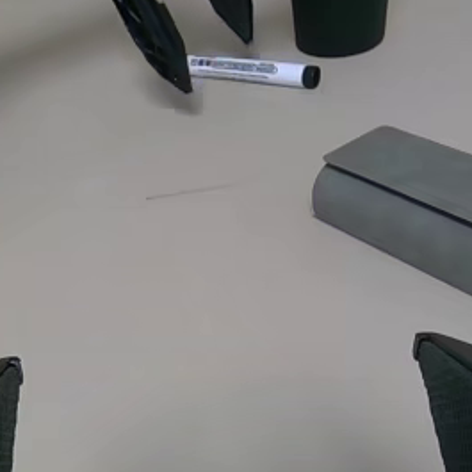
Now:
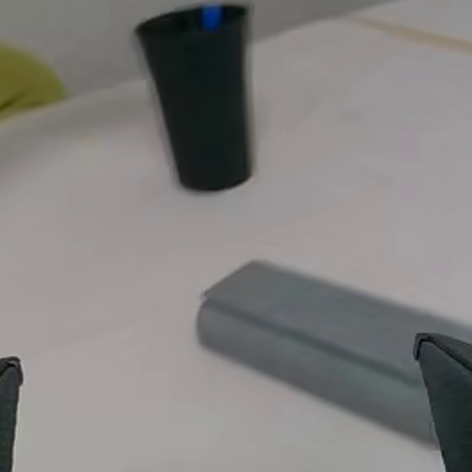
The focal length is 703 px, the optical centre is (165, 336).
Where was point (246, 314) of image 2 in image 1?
[373, 183]
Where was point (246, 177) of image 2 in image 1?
[377, 43]
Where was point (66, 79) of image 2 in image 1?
out of view
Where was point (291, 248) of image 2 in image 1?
[423, 123]
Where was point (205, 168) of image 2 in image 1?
[331, 32]
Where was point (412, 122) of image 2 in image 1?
out of view
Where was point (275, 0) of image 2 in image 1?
out of view
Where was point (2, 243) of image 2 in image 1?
[101, 95]
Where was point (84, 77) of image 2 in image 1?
out of view
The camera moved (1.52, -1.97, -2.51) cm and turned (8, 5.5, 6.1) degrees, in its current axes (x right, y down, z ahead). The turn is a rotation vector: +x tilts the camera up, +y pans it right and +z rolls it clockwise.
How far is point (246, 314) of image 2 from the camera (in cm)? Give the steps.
Same point in image 1: (373, 183)
Lens distortion: small
Without the rotation = (373, 183) rotated by (-8, -5.5, -6.1) degrees = (286, 269)
Shift in y = 269 - 314 = -45 px
Pixels from centre = 269 - 336 = -67 px
Depth = (focal length * move down - pixels from centre * move ahead) / shift = (703 * (-1.97) - (-67) * (-2.51)) / (-45) = (-1384.91 - 168.17) / (-45) = -1553.08 / (-45) = 34.5 cm
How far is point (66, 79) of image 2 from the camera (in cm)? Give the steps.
Same point in image 1: out of view, so can't triangulate
Depth by eye: about 108.7 cm
